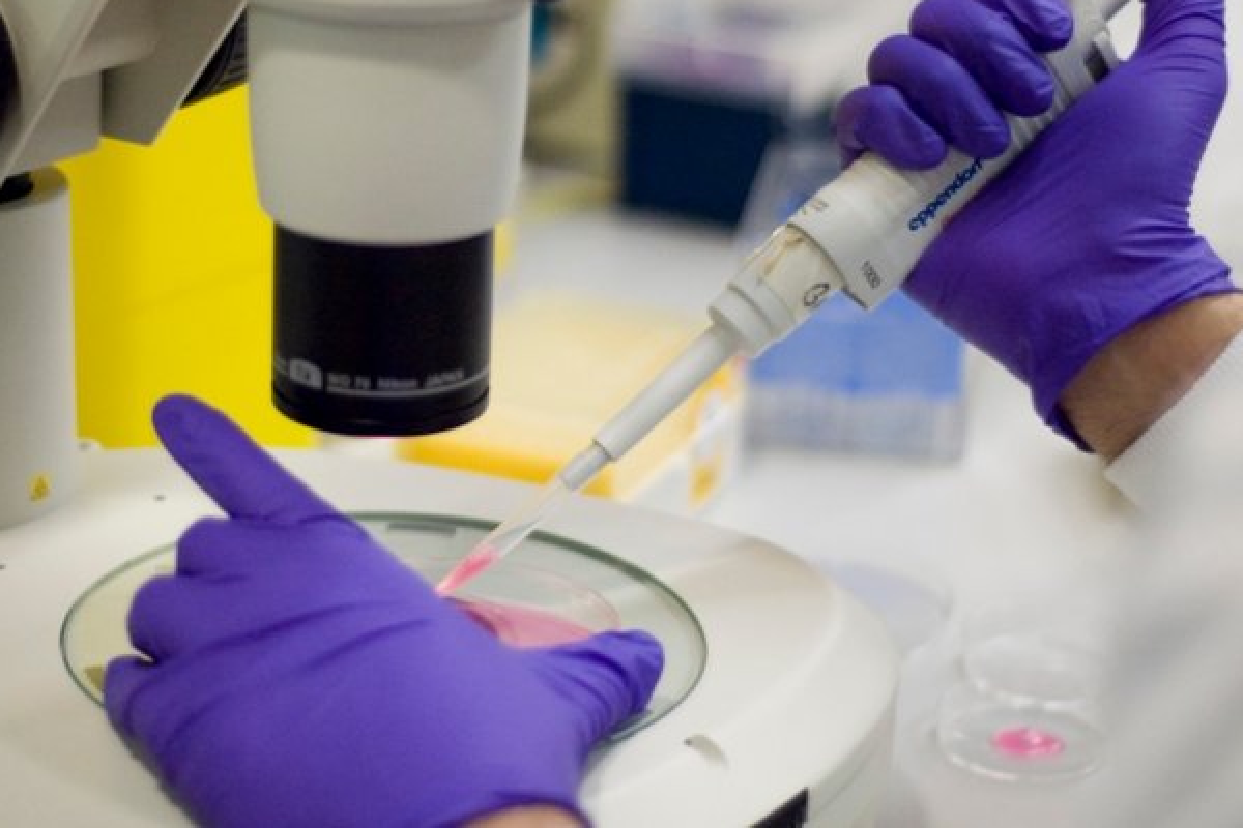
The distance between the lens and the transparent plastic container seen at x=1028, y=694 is 107.9 cm.
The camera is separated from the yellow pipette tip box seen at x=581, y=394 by 122.6 cm.
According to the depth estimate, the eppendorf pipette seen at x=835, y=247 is 93.3 cm from the camera.
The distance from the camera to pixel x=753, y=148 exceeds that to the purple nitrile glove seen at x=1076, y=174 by 59.5 cm.
